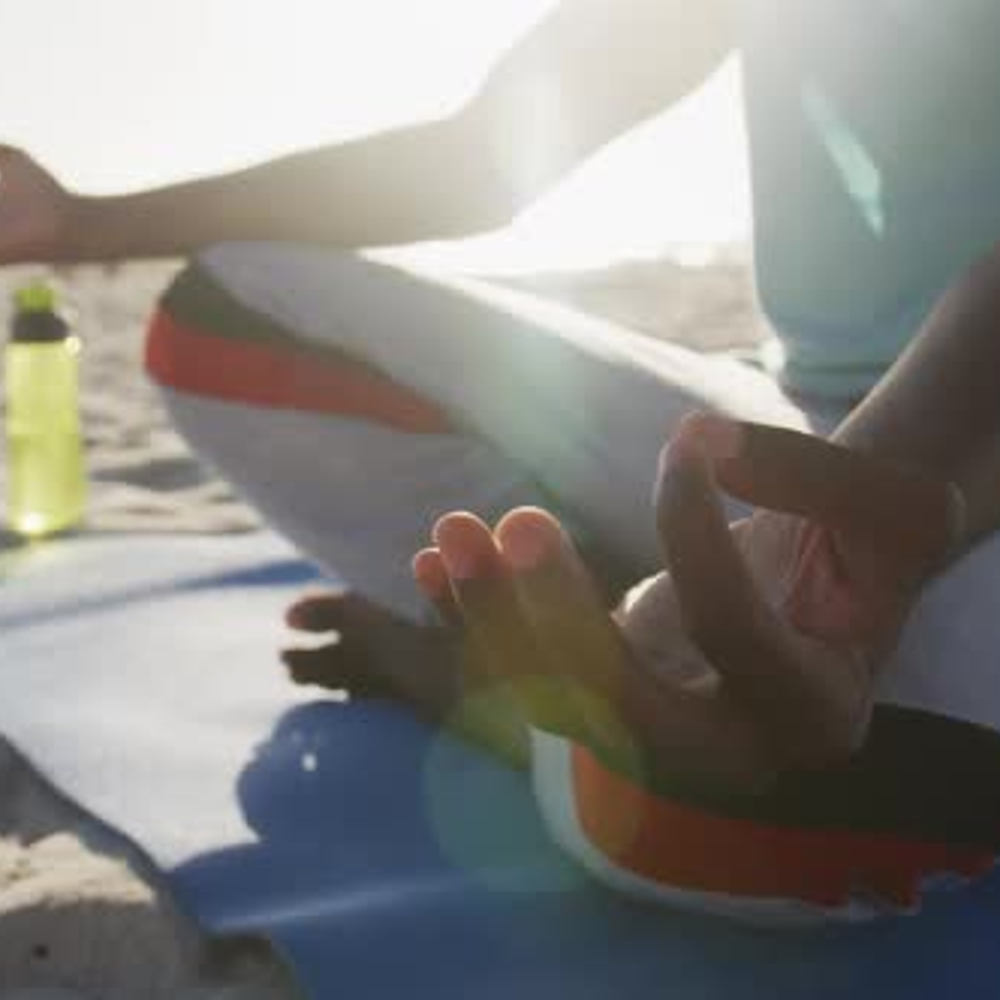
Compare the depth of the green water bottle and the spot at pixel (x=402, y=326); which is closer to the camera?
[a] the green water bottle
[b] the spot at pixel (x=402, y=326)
[b]

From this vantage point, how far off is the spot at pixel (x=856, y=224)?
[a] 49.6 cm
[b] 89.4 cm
[b]

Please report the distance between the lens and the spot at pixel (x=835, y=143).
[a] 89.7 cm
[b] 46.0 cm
[a]

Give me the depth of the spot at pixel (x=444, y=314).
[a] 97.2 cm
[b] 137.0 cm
[a]

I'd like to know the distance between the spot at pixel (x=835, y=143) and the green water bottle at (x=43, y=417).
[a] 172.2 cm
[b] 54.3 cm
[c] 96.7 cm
[c]

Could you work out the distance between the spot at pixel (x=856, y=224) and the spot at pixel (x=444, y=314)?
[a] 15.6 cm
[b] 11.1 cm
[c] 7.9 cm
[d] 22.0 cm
[d]

